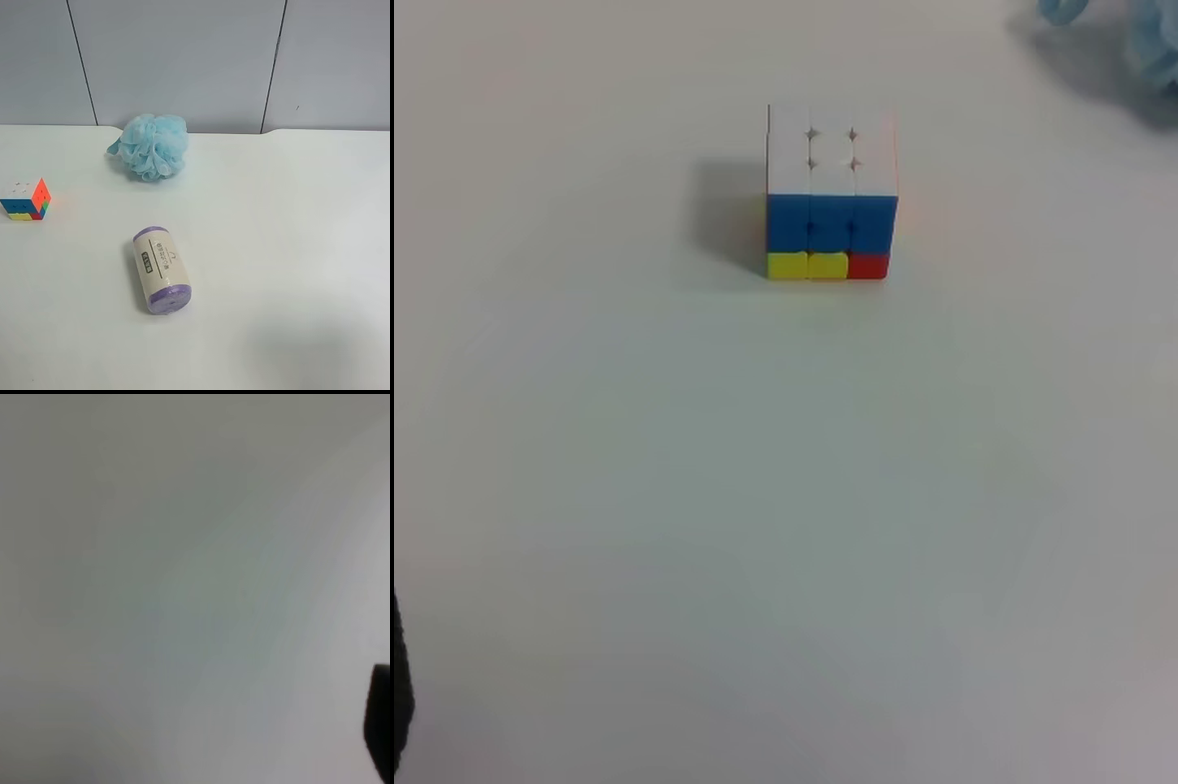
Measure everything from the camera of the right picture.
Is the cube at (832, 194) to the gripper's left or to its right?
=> right
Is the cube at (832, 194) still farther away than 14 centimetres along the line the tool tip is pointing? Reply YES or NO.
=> YES
